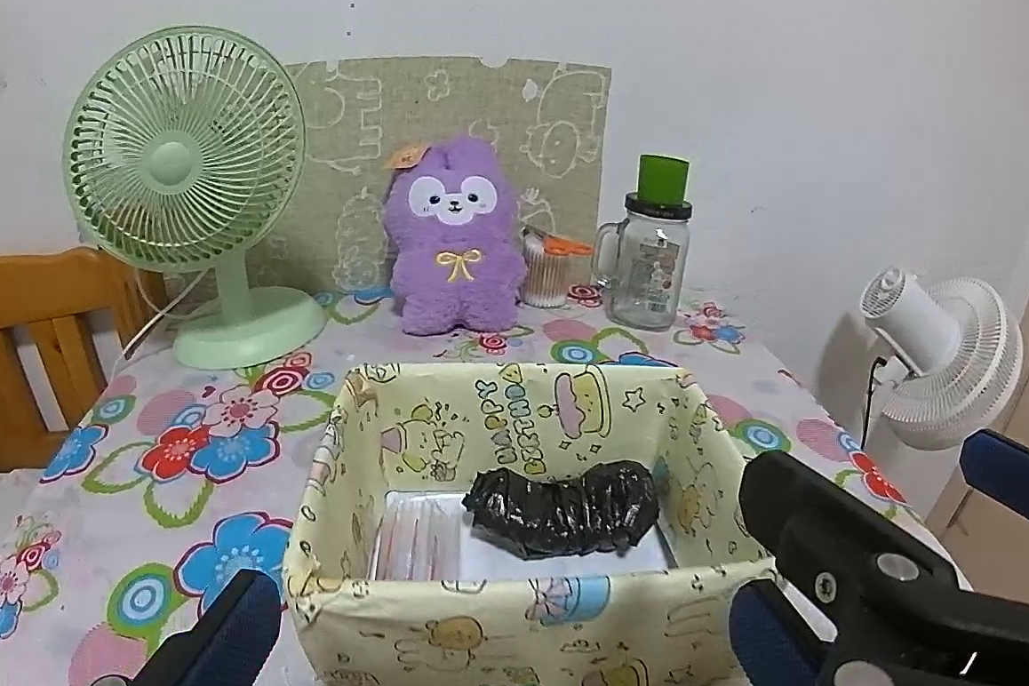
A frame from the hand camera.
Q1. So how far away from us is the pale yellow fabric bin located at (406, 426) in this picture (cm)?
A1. 30.5

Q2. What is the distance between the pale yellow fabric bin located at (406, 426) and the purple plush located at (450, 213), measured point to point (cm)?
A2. 29.5

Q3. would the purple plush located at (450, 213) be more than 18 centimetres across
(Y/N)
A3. N

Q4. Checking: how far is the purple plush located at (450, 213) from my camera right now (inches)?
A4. 20.2

